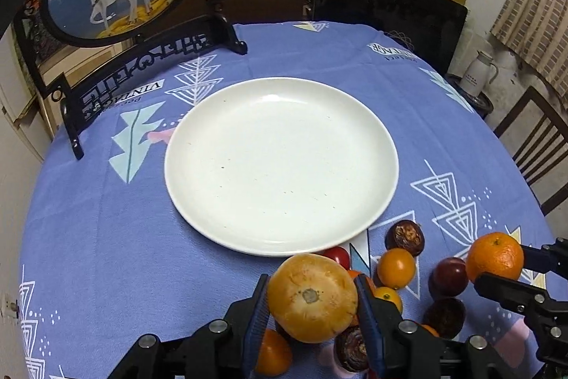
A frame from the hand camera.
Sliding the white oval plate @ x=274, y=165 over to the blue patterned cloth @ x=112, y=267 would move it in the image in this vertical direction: down.
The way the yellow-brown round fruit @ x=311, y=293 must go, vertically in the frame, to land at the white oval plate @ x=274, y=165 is up.
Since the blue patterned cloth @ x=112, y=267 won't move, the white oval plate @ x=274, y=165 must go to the left in the image to meet it.
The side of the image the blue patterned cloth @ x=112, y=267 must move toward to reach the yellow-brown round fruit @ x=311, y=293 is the right.
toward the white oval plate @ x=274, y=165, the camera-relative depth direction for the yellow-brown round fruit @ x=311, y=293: farther
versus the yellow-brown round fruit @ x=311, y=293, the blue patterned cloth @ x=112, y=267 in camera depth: farther
